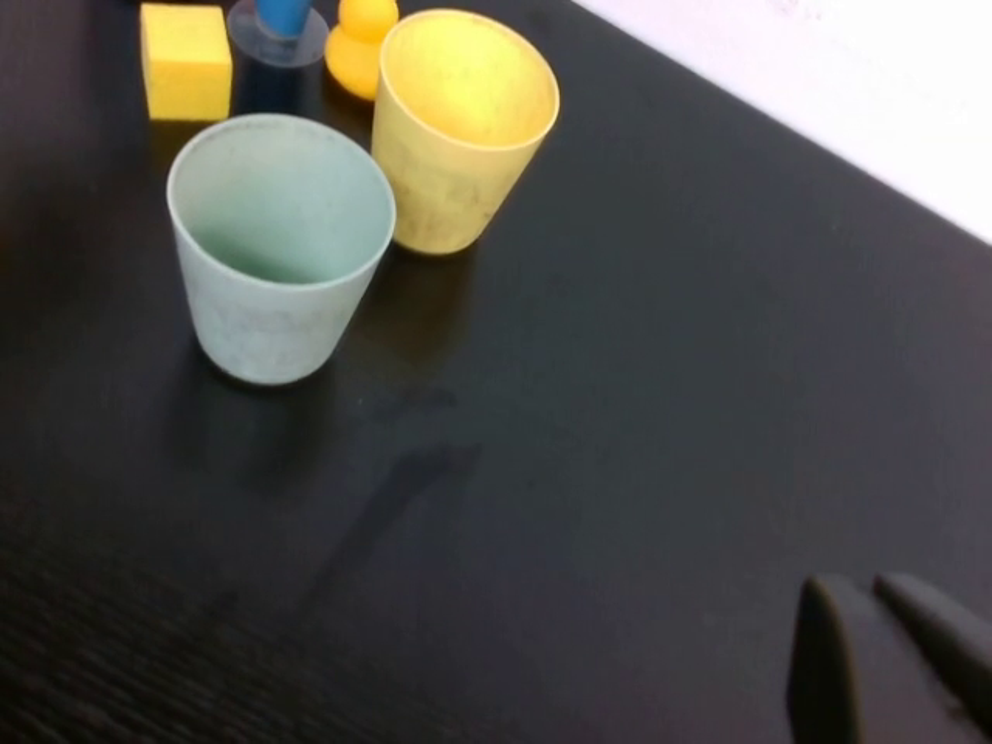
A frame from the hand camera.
Test: the mint green cup seen at x=281, y=208 width greater than 21 cm? Yes or no?
no
Of the yellow cup seen at x=467, y=99 and the mint green cup seen at x=281, y=208, which sits deeper in the scene? Use a full sentence.
Of the two, the yellow cup seen at x=467, y=99 and the mint green cup seen at x=281, y=208, the farther is the yellow cup.
